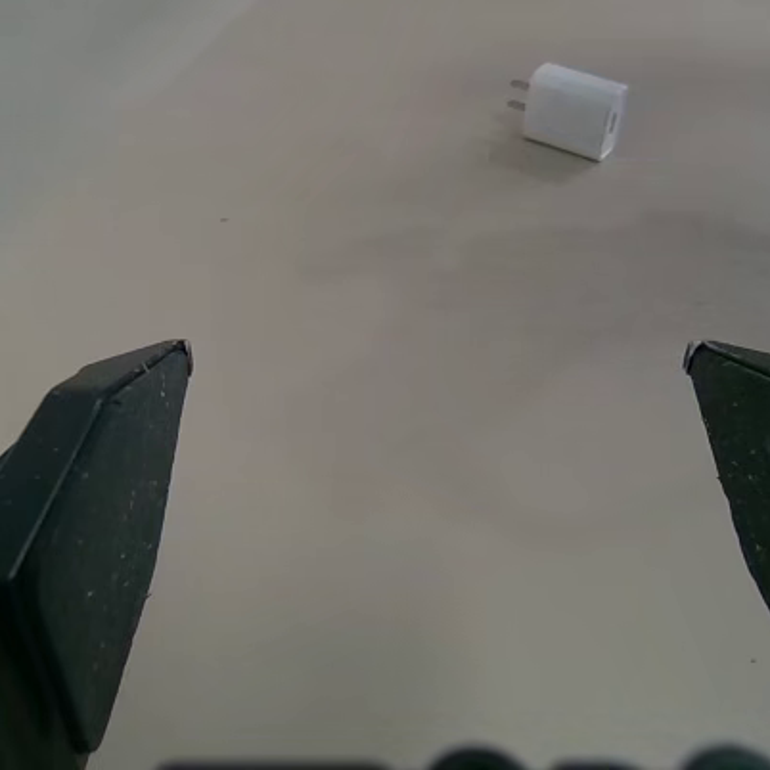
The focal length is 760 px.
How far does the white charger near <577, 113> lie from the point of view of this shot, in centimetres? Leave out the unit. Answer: 38.2
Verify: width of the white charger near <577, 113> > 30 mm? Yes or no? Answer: yes
